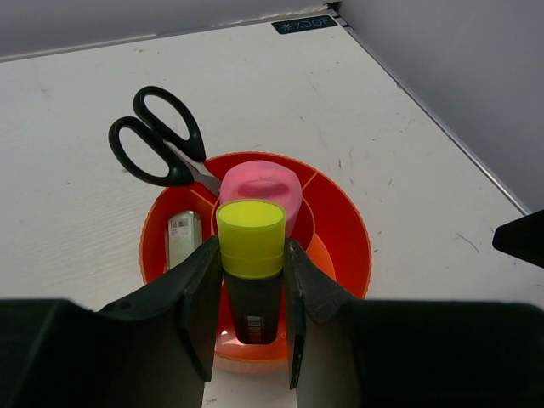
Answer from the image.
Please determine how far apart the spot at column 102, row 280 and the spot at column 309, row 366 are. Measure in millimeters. roughly 255 millimeters
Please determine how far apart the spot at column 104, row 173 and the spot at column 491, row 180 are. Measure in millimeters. roughly 463 millimeters
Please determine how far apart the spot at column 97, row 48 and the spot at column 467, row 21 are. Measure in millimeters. roughly 496 millimeters
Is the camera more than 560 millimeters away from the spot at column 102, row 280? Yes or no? no
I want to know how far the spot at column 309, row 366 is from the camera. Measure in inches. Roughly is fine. roughly 3 inches
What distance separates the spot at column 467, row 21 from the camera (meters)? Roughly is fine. roughly 0.42 meters
